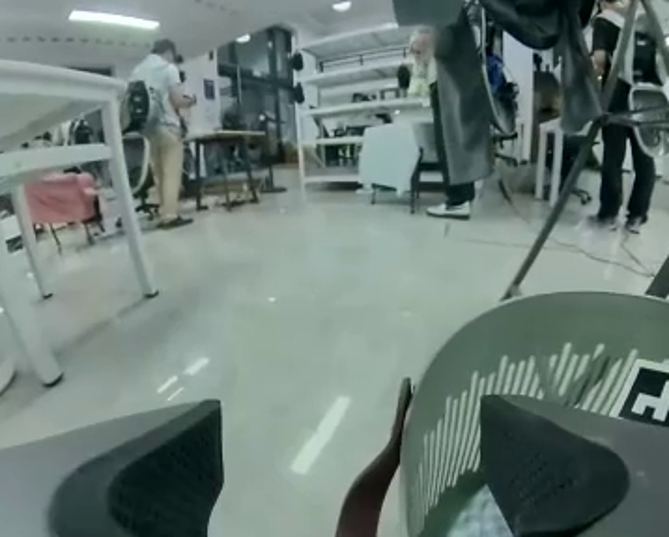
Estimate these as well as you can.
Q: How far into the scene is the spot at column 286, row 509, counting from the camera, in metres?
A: around 0.323 metres
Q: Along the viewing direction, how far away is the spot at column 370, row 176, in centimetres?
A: around 228.8 centimetres
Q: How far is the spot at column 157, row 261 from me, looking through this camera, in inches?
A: around 54.8 inches
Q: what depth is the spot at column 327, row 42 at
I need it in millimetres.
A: around 2823 millimetres
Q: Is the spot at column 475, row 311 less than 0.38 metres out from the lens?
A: nope
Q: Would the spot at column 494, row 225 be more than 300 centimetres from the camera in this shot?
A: nope
